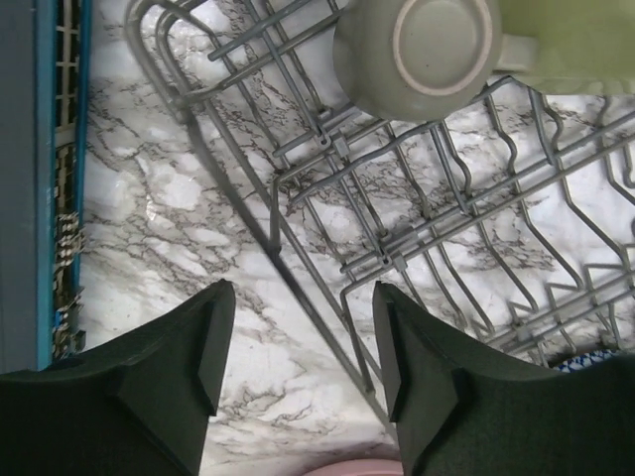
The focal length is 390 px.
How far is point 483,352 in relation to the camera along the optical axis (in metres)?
0.08

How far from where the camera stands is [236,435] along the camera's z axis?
0.30 metres

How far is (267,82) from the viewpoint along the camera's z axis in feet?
0.67

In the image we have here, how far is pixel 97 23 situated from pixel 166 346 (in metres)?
0.18

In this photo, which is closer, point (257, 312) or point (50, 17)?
point (50, 17)

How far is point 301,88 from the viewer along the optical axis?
207mm

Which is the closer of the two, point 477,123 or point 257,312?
point 477,123

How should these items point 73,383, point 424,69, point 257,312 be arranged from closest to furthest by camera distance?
point 73,383
point 424,69
point 257,312

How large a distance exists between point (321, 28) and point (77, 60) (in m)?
0.12

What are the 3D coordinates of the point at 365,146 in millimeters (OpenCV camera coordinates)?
(26, -55, 223)

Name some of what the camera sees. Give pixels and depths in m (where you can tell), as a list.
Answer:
- rim wire [314, 304]
- olive mug [422, 51]: 0.140 m

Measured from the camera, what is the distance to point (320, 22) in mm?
193

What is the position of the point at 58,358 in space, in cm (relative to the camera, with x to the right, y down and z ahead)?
(-15.5, 6.8, 22.7)

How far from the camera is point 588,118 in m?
0.23

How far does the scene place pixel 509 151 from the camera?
0.23m

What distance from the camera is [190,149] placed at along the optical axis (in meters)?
0.21

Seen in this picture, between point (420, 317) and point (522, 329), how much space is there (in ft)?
0.76

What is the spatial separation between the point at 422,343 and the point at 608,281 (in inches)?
10.79
